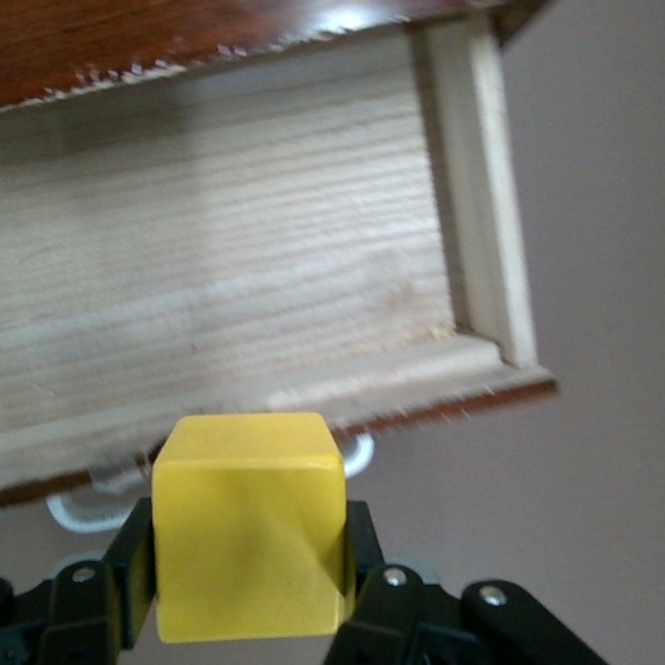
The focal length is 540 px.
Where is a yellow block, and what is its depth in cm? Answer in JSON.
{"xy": [250, 488], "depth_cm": 13.9}
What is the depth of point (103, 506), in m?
0.267
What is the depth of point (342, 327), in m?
0.289
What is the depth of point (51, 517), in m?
0.413
